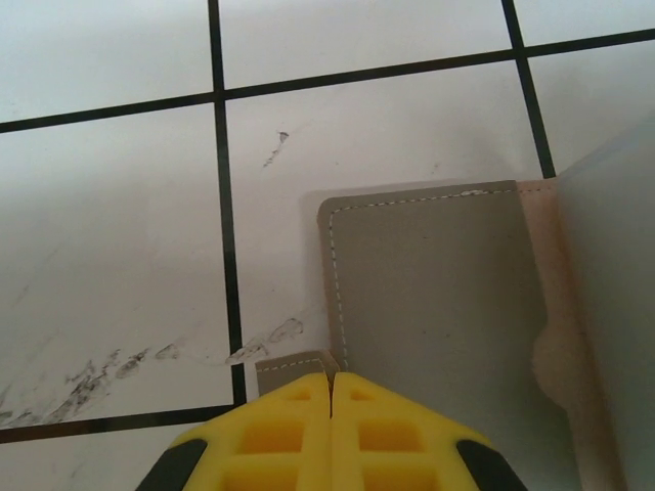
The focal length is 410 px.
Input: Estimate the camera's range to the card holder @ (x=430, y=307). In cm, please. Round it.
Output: In camera coordinates, the card holder @ (x=430, y=307) has a depth of 11 centimetres.
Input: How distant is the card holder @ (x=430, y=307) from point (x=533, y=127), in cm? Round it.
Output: The distance from point (x=533, y=127) to the card holder @ (x=430, y=307) is 7 centimetres.
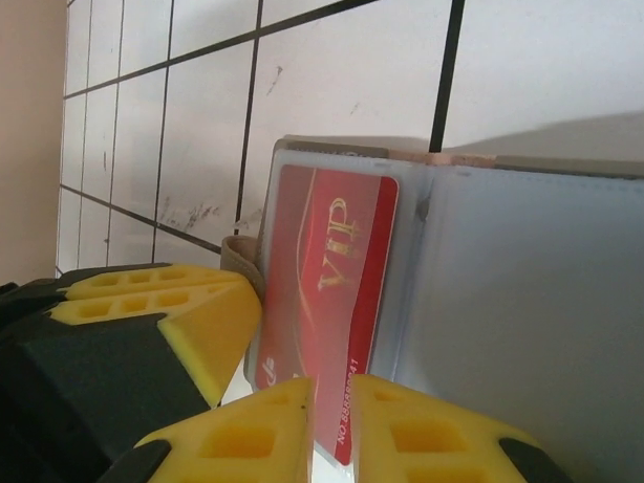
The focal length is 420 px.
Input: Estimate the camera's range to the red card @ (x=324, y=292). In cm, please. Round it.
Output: In camera coordinates, the red card @ (x=324, y=292) has a depth of 13 centimetres.
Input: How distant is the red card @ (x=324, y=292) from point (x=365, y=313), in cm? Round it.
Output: The distance from point (x=365, y=313) to the red card @ (x=324, y=292) is 2 centimetres.
